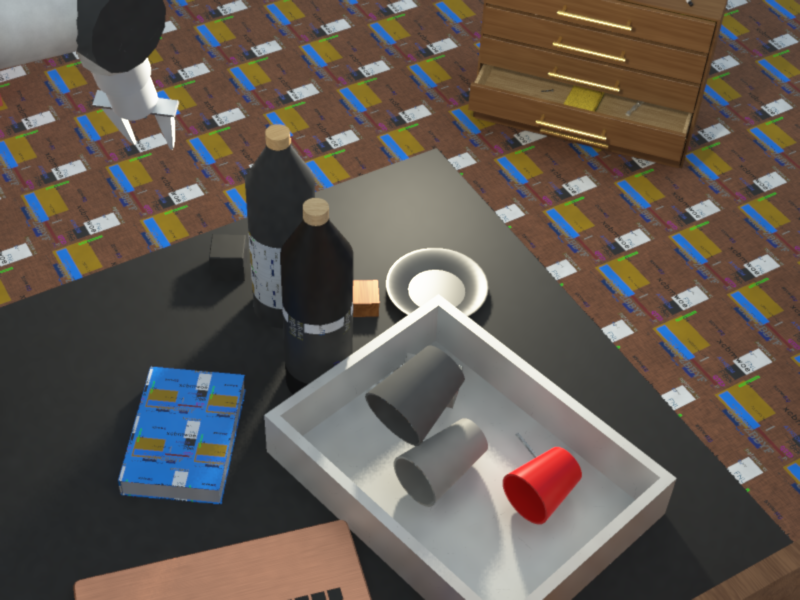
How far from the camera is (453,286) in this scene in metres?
1.841

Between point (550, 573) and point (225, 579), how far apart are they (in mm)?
380

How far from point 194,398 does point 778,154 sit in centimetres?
204.5

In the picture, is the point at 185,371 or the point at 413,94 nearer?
the point at 185,371

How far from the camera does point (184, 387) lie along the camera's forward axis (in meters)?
1.668

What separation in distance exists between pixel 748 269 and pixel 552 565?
159.4 cm

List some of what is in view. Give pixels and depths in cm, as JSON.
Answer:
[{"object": "plate", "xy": [437, 278], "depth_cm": 185.1}, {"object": "cup", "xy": [542, 484], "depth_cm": 153.5}]

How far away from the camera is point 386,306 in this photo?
1816 mm

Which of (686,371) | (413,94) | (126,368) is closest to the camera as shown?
(126,368)

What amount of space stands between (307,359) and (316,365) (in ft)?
0.048

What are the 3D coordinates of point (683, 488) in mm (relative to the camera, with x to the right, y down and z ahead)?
(354, 235, 1625)

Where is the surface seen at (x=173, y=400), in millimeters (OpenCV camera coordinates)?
(-288, 128, 1653)

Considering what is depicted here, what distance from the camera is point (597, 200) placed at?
3.100 meters

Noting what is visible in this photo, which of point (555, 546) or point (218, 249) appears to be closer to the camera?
point (555, 546)

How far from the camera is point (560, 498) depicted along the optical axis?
5.091ft

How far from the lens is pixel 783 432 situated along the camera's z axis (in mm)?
2648

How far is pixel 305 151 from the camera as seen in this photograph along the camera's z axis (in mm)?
3184

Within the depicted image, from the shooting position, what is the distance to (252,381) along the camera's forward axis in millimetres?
1717
